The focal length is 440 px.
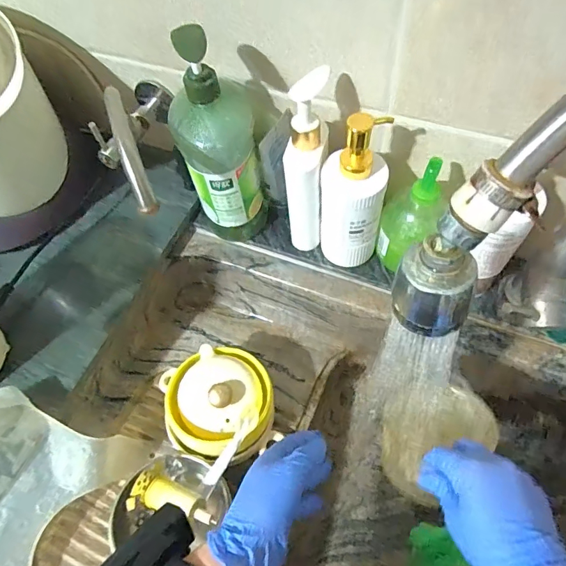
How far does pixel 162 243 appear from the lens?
24.22 inches

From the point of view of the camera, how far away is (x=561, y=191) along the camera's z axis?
0.48 m

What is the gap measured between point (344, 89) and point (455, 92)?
0.12 metres

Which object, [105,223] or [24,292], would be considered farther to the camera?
[105,223]

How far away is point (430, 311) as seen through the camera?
282mm

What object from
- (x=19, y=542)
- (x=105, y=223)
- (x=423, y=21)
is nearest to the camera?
(x=423, y=21)

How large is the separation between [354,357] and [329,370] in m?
0.05

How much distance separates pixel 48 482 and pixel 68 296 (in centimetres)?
25.1

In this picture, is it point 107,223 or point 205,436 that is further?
point 107,223

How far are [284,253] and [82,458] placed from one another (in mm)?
349

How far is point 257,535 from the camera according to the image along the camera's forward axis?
311mm

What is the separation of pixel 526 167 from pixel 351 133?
9.58 inches

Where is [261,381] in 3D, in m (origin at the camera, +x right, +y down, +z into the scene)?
(-0.027, 0.122, 0.542)

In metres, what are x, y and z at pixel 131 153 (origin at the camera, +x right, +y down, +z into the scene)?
(-0.137, -0.117, 0.396)

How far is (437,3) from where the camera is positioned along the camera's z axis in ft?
1.23

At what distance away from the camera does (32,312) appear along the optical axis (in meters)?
0.59

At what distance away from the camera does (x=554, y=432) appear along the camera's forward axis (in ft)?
2.10

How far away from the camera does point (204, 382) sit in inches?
21.46

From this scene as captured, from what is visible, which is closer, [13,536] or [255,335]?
[13,536]

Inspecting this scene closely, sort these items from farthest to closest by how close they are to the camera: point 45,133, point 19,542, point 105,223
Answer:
point 105,223
point 45,133
point 19,542

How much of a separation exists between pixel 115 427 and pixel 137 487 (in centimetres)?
16.8

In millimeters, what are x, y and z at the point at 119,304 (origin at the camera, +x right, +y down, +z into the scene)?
(-216, 28, 577)

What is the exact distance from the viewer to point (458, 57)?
40.5cm
